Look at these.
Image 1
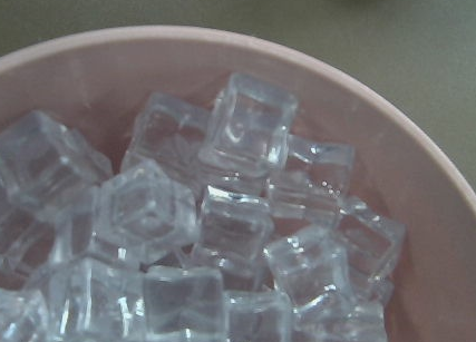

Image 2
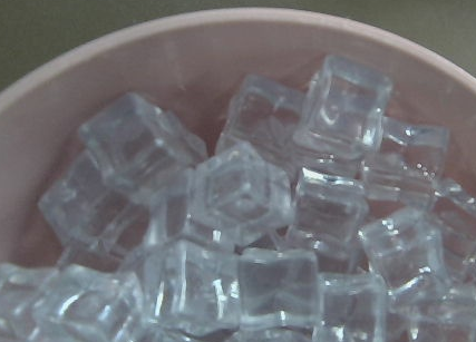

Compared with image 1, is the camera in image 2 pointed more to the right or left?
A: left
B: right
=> A
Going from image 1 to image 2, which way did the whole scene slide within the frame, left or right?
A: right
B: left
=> A
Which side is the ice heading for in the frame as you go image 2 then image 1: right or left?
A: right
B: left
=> B
